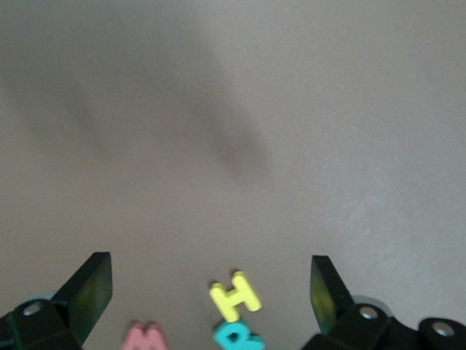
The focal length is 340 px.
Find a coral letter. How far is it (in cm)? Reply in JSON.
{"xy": [144, 338], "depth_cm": 27.3}
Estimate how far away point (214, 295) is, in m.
0.263
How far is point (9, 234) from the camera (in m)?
0.275
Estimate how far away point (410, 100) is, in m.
0.245
